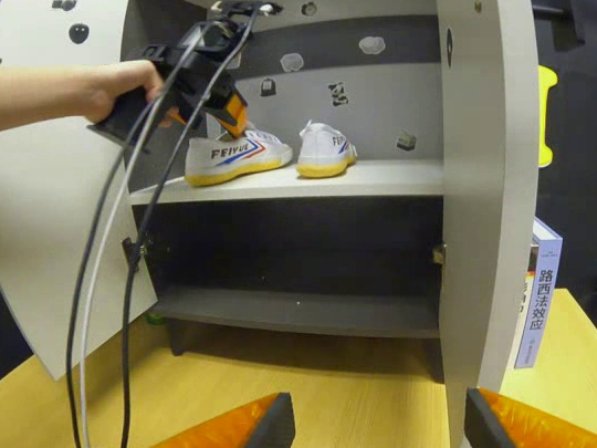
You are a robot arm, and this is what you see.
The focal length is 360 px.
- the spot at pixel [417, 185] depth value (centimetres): 37.5
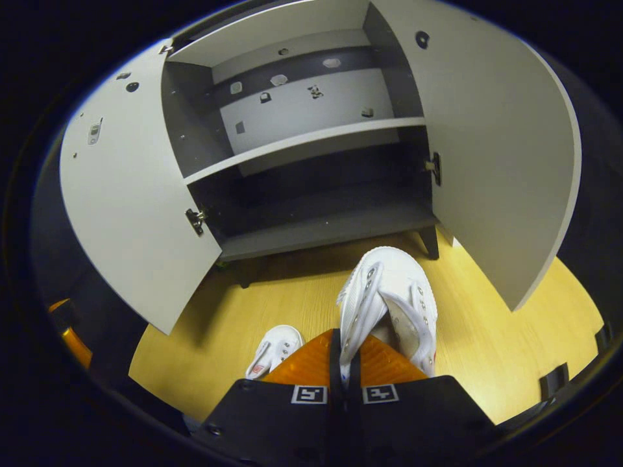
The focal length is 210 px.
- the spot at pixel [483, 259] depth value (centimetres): 19.2
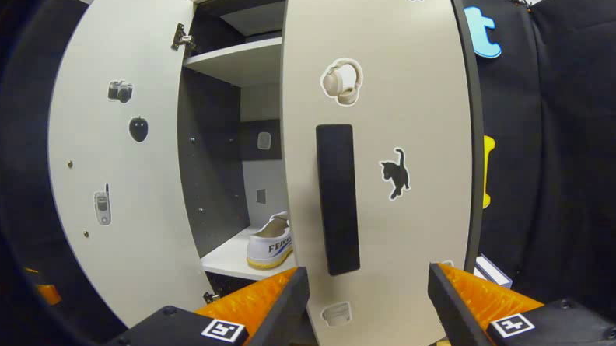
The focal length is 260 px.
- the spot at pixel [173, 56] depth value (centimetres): 35.4
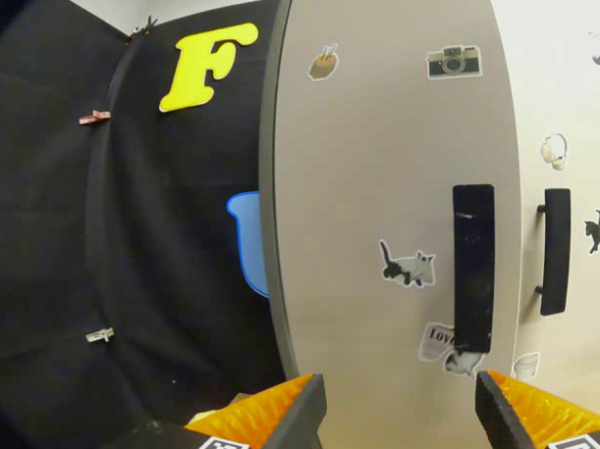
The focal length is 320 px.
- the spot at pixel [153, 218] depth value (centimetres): 80.9
